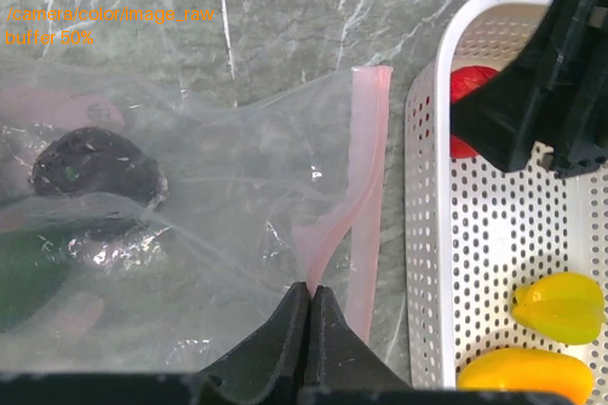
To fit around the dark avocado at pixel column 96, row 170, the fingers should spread 4.0 centimeters.
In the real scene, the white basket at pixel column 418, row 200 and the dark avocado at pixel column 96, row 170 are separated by 21.7 centimeters, point to point.
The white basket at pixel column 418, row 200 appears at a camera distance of 34.2 centimeters.
